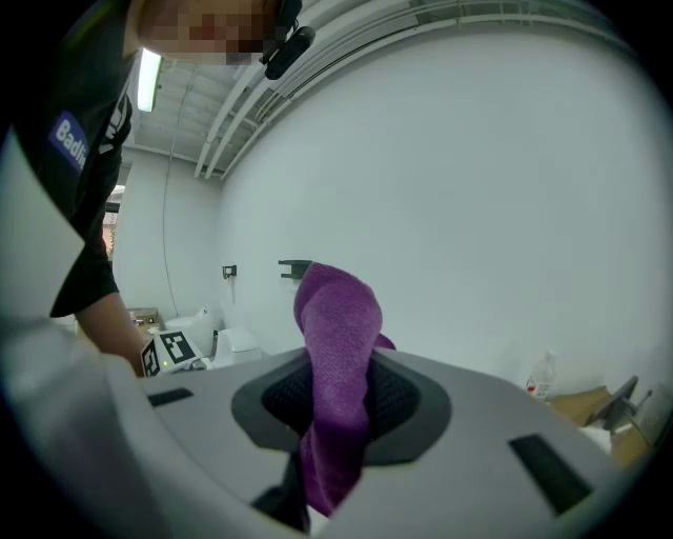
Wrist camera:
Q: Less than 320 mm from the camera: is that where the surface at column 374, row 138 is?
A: no
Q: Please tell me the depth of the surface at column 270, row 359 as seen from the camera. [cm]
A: Roughly 8.0 cm from the viewpoint.
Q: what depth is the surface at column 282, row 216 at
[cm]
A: 92.1 cm from the camera.
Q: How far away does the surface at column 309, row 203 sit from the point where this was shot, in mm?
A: It's roughly 781 mm from the lens.
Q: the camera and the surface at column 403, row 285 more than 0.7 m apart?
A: no
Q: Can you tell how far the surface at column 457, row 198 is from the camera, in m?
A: 0.408 m, roughly.
